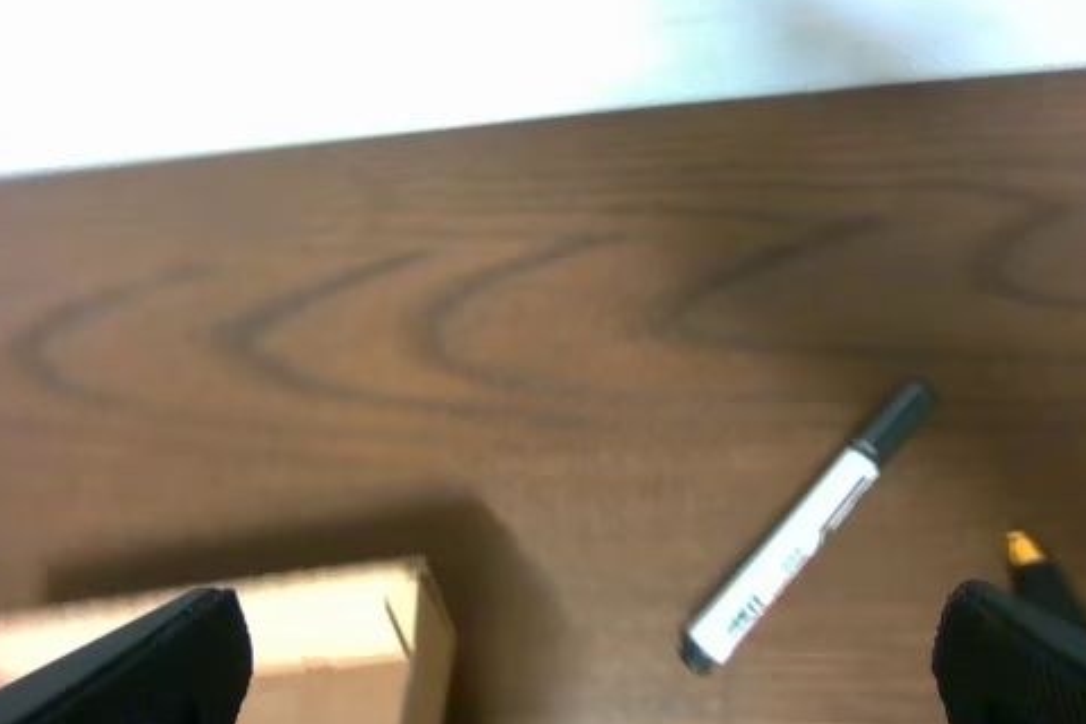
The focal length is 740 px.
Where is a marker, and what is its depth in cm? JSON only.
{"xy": [738, 605], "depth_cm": 26.5}
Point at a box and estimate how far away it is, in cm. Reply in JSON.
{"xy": [342, 716], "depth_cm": 26.0}
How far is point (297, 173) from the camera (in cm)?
36.3
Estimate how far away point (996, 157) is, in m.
0.313
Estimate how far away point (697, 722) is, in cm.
27.0
